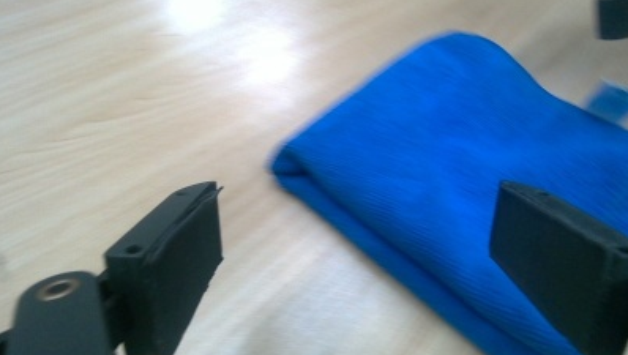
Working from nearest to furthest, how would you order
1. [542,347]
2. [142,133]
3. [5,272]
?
[542,347], [5,272], [142,133]

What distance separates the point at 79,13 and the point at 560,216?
0.351m

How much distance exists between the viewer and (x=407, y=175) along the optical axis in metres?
0.164

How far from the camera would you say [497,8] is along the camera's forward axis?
0.285m

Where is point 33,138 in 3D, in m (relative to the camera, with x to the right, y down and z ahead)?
(-0.160, -0.023, 0.196)

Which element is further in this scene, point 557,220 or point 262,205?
point 262,205

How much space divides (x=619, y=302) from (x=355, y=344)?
0.089 meters

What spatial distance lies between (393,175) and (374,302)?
59 millimetres

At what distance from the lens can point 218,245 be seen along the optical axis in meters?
0.092

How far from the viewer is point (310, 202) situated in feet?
0.546

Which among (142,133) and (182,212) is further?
(142,133)

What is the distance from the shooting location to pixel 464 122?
192 millimetres

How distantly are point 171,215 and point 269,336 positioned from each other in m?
0.078

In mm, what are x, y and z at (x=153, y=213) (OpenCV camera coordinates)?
(-36, 8, 77)

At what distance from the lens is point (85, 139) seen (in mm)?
195

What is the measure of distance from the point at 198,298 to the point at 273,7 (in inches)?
10.46

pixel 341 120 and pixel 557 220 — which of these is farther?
pixel 341 120

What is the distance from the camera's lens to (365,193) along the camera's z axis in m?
0.158

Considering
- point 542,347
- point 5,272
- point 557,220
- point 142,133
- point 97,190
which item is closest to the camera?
point 557,220

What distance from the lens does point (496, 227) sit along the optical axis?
95 millimetres

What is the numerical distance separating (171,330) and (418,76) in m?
0.193

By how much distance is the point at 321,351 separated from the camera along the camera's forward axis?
129 millimetres

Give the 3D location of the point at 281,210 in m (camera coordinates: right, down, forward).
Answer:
(-0.016, 0.016, 0.166)
